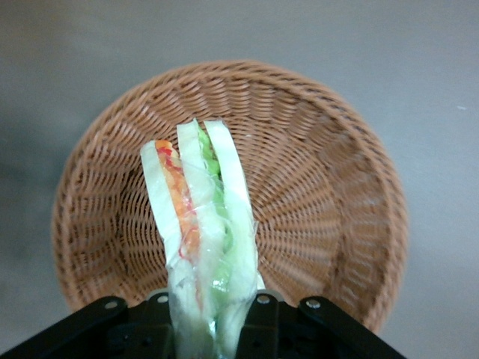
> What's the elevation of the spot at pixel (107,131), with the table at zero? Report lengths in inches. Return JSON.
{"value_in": 2.1}
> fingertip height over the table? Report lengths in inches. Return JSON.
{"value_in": 5.0}
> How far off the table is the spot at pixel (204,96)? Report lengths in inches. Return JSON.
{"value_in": 1.5}
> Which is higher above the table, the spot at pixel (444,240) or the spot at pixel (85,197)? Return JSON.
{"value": "spot at pixel (85,197)"}
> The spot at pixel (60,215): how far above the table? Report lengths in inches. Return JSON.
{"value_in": 2.1}
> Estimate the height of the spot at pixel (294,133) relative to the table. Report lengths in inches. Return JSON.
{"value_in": 0.7}
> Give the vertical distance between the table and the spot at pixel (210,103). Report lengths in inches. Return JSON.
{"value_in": 1.1}
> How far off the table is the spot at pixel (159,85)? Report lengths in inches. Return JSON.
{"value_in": 2.1}
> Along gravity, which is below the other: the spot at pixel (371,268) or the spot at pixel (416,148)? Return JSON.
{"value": "spot at pixel (416,148)"}
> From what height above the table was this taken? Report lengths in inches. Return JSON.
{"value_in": 11.3}
